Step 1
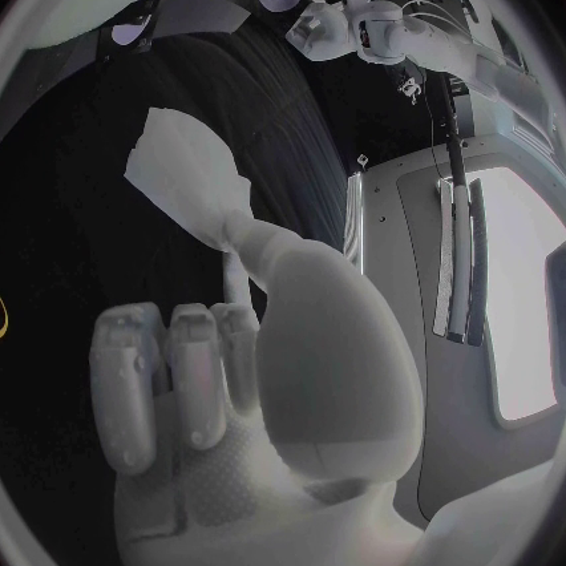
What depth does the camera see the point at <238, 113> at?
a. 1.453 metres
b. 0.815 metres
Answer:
b
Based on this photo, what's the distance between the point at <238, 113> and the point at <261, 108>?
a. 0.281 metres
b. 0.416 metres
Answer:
a
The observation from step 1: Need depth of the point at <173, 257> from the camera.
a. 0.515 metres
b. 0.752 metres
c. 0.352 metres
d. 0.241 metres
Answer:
a
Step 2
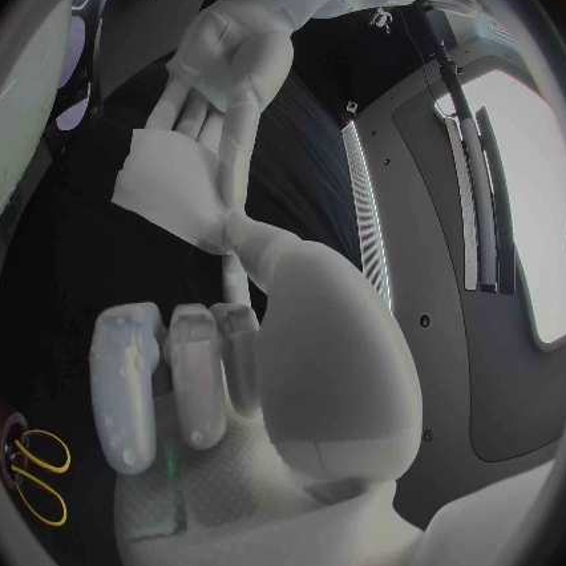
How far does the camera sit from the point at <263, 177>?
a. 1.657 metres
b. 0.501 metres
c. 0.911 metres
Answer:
c
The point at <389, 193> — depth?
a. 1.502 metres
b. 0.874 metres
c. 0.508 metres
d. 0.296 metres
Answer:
a
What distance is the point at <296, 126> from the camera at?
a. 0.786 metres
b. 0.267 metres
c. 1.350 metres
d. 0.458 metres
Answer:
c
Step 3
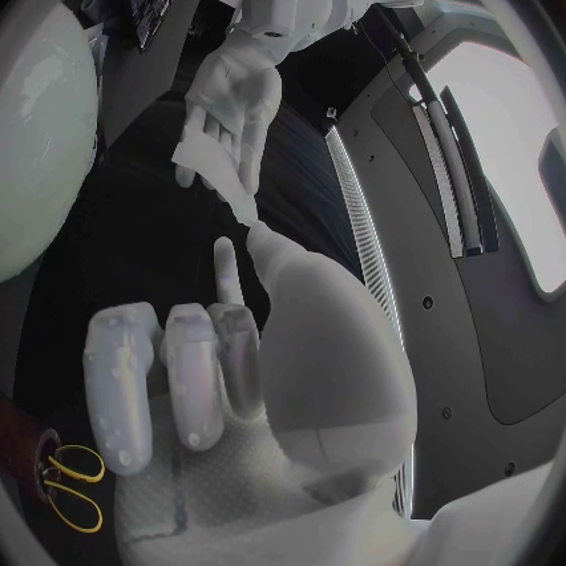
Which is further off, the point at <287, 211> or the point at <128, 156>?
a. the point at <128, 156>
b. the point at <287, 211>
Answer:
b
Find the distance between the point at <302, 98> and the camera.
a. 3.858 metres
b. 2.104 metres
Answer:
b
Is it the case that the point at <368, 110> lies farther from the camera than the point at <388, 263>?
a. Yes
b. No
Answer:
a
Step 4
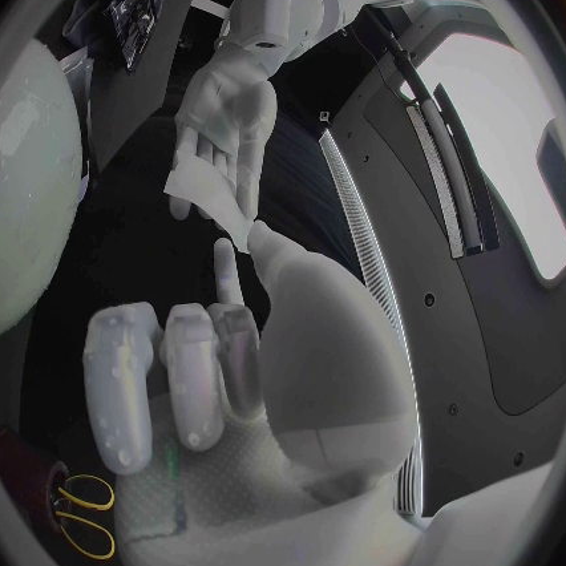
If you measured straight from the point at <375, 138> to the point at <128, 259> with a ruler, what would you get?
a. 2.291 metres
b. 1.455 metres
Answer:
a
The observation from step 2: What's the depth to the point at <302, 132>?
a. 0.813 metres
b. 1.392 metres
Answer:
b
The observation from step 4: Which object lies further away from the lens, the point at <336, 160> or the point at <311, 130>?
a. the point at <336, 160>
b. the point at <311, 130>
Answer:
b
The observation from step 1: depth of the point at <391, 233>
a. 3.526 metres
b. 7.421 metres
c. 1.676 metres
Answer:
c
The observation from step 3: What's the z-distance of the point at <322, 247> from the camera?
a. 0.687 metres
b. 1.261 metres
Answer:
b
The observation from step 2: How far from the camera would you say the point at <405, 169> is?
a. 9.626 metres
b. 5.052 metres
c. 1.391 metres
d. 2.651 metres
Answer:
c
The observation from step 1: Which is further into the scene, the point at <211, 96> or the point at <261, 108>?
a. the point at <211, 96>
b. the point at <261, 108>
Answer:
b
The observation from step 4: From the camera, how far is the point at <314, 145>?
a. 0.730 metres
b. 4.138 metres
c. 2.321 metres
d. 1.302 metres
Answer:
c
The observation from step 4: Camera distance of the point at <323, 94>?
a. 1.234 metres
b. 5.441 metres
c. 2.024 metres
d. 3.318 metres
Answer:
c
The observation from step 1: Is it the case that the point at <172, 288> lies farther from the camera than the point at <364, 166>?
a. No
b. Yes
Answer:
a
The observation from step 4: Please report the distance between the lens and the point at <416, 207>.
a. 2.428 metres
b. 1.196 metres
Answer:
b
